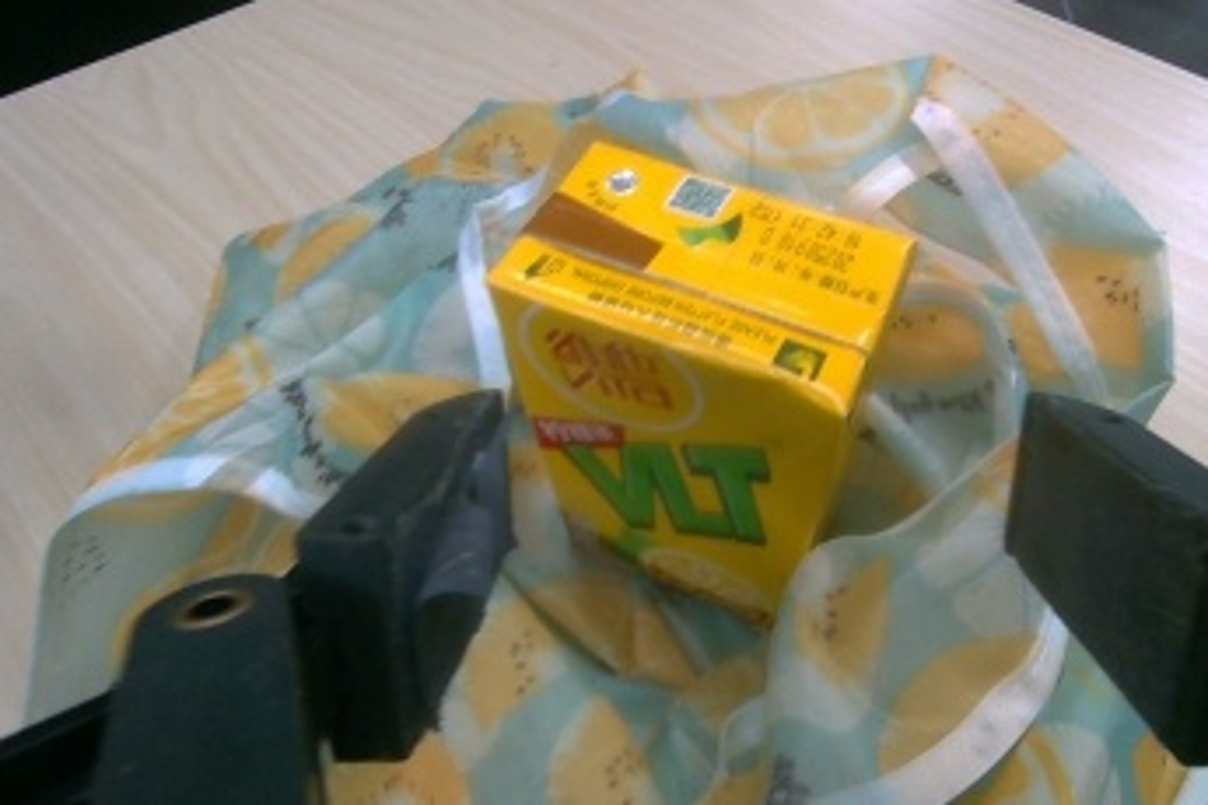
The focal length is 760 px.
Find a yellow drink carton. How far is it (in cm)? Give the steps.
Location: (698, 295)
Edge pixels: (500, 325), (848, 433)
Span in the image = √((848 − 500)² + (433 − 325)²) = 364 px
True span ≈ 6.1 cm
Distance = focal length × true span / span in the image = 760 × 6.1 / 364 = 12.7 cm
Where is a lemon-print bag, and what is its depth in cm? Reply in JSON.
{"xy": [915, 691], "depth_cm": 12.1}
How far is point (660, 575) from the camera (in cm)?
18.3
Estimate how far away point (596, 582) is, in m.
0.18
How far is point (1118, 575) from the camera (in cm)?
7.9
